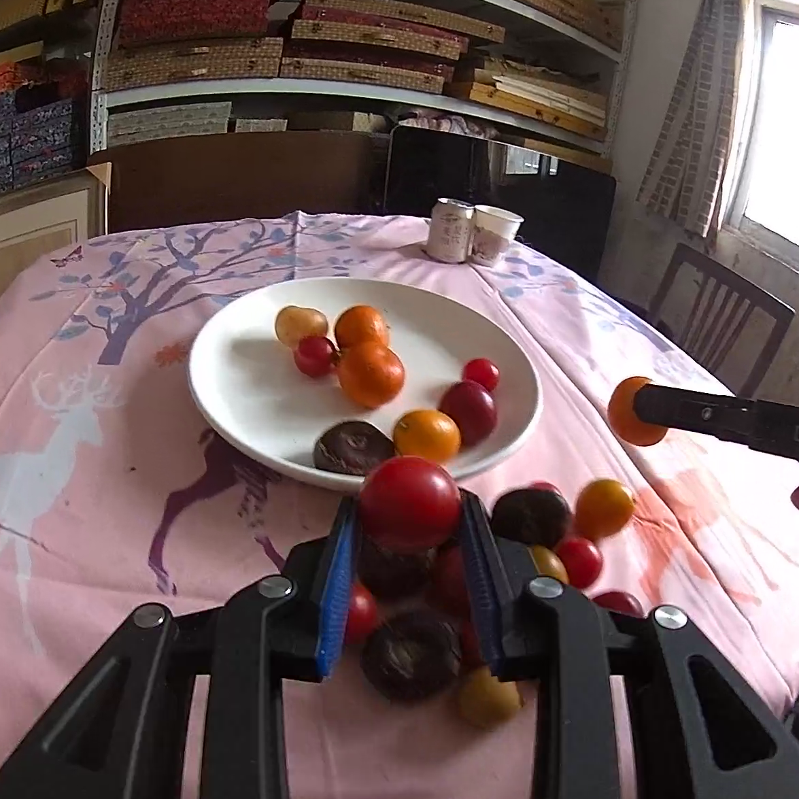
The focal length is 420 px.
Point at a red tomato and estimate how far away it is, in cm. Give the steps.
Position in the image: (409, 503)
Edge pixels: (360, 505), (460, 505)
Span in pixels = 460 - 360 = 100 px
True span ≈ 2.9 cm
Depth = focal length * true span / span in pixels = 420 * 2.9 / 100 = 12.2 cm
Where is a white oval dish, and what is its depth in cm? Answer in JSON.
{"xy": [231, 380], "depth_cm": 28.4}
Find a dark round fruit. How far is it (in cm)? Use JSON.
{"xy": [411, 656], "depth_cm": 15.1}
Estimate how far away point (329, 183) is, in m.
1.153
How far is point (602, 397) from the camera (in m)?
0.363
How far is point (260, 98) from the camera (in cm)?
103.5
